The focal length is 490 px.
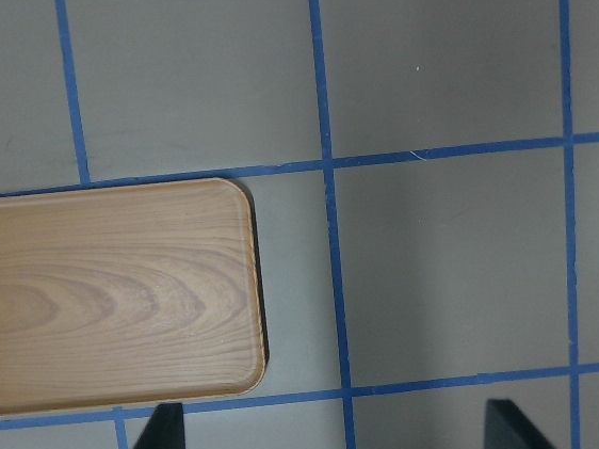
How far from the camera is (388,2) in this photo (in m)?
0.484

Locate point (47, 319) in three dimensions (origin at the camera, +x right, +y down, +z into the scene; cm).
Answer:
(-26.0, 9.8, 50.4)

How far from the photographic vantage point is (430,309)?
51.4cm

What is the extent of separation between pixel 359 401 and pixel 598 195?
32.4 centimetres

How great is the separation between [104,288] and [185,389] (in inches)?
5.33

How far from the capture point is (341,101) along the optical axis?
0.492 meters

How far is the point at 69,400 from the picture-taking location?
51.4 centimetres

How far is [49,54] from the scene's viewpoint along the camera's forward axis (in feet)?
1.578

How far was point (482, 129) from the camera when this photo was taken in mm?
498

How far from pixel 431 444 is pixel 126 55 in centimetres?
50.9

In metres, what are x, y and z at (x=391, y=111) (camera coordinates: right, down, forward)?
(0.091, -0.112, 0.494)

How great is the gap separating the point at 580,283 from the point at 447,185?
0.175 meters

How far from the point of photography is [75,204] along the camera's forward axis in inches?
19.46

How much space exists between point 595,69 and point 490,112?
11.1 centimetres

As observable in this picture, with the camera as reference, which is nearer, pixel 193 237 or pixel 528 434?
pixel 528 434

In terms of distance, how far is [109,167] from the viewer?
1.616 feet

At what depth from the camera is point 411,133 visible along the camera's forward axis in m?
0.497

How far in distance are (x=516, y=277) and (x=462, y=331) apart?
7.8 cm

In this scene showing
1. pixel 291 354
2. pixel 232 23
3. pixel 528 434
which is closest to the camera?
pixel 528 434

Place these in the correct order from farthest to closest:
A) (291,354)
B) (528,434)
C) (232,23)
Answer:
(291,354), (232,23), (528,434)

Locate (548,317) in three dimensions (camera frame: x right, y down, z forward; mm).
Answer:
(260, 97, 518)

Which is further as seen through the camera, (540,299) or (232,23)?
(540,299)

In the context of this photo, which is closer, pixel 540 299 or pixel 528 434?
pixel 528 434
